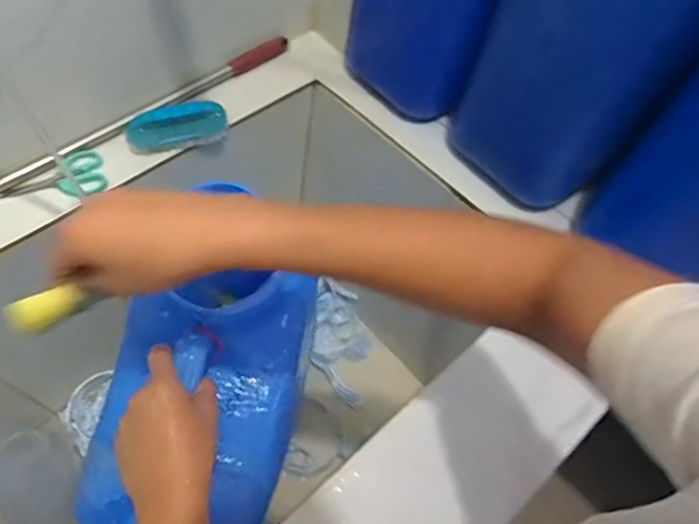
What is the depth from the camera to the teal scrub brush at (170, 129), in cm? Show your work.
Edges: (125, 135), (227, 116)
Real size parallel to the image plane ≈ 12.8 cm
Apparent size = √((227 − 125)² + (135 − 116)²) = 104 px
Focal length ≈ 550 px
Distance = focal length × real size ÷ apparent size = 550 × 12.8 ÷ 104 = 67.7 cm
